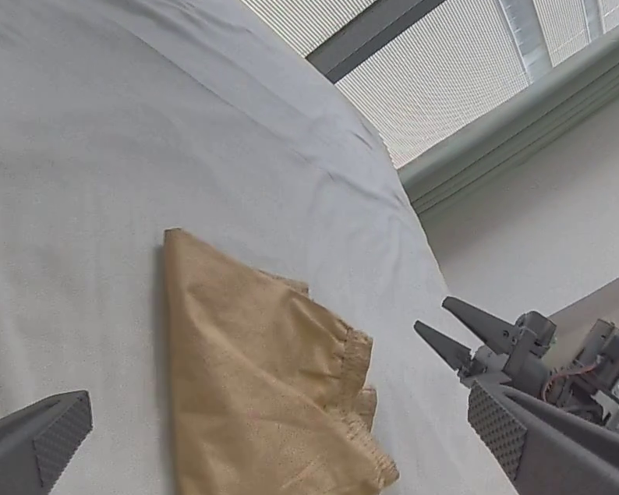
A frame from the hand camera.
Q: If I drew a straight line from the spot at x=592, y=158 to the spot at x=504, y=210, how long would it be?
[A] 85.8 cm [B] 53.2 cm
A: B
Q: If I drew a straight line from the spot at x=22, y=344 to the spot at x=298, y=247, how long would it be?
[A] 19.8 cm [B] 39.9 cm
A: B
Q: If I drew a straight line from the spot at x=541, y=248 to the spot at x=512, y=429, how long would it be?
[A] 855.1 cm [B] 213.3 cm [C] 427.1 cm
A: B
Q: For this image, determine the depth of the spot at x=504, y=210.
[A] 349.2 cm [B] 599.9 cm [C] 203.2 cm [D] 118.3 cm
A: C
Q: At what distance from the camera does the spot at x=22, y=344 appear?
[A] 47.7 cm [B] 4.8 cm [C] 22.2 cm [D] 10.3 cm
A: C
Q: what depth is the spot at x=472, y=449 at
[A] 41.3 cm [B] 77.0 cm
A: B
